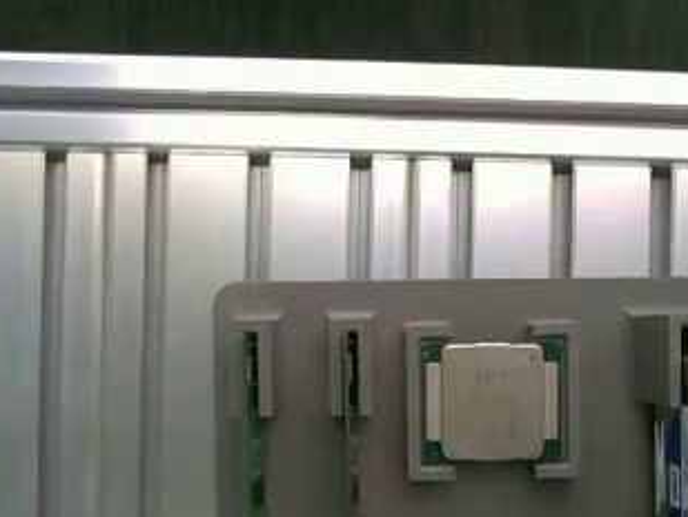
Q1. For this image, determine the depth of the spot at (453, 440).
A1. It's roughly 320 mm from the lens.

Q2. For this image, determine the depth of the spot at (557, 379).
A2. It's roughly 324 mm from the lens.

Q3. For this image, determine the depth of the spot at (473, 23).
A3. It's roughly 1233 mm from the lens.

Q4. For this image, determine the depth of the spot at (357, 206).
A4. It's roughly 351 mm from the lens.

